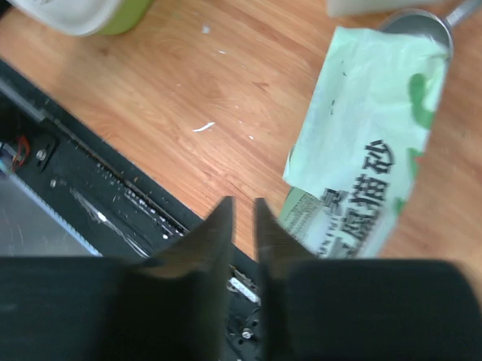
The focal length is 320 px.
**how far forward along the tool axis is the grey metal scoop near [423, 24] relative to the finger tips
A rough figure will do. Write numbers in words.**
Two hundred thirty-three millimetres

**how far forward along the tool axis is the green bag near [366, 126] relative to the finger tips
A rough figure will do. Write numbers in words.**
One hundred fifteen millimetres

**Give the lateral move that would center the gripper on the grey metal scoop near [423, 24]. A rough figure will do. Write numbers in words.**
Right one hundred seventy-four millimetres

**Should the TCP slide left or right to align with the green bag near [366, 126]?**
Right

